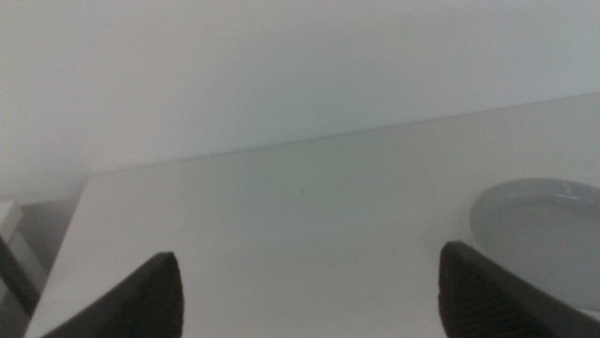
1. How far forward, along the gripper's axis, is the grey bowl at pixel 548,236 from the tips of the jaws? Reply in plain English.
The fingertips would draw level with the grey bowl at pixel 548,236 after a forward move of 11.6 inches.
2. hmm, the grey bowl at pixel 548,236... left of my hand or right? Reply in plain English.
The grey bowl at pixel 548,236 lies to the gripper's right.
